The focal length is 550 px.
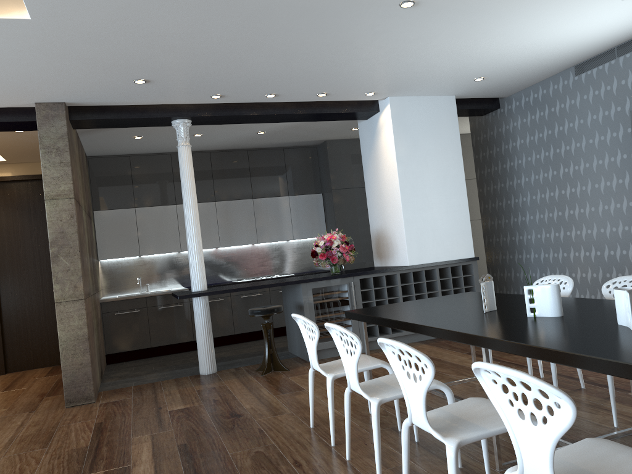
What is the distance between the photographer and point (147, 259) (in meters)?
8.54

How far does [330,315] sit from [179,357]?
252cm

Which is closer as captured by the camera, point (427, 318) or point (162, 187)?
point (427, 318)

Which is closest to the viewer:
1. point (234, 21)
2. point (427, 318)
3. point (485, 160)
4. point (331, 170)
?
point (427, 318)

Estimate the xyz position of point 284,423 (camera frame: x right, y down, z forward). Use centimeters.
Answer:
(-23, 138, 403)

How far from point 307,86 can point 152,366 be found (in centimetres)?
404

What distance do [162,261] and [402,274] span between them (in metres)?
3.90

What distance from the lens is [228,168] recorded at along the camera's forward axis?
28.4ft

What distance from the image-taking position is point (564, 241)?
661cm

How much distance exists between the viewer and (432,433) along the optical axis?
221cm

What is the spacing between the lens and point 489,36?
4979 millimetres

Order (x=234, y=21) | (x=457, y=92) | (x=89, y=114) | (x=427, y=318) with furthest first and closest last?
(x=457, y=92)
(x=89, y=114)
(x=234, y=21)
(x=427, y=318)

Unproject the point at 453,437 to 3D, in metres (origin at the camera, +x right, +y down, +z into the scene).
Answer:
(0.55, 0.80, 2.18)

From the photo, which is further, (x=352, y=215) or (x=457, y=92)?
(x=352, y=215)

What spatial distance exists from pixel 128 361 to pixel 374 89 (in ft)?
16.2

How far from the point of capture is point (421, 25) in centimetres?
454

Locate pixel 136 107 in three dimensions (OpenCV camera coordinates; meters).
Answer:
(-1.95, -1.41, 5.96)

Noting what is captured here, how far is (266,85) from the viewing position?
5.66 m

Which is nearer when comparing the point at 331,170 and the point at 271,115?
the point at 271,115

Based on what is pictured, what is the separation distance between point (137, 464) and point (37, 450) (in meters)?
1.07

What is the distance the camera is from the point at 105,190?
26.4 feet

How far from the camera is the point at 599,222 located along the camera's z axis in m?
6.09

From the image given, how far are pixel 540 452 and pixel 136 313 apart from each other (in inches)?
271
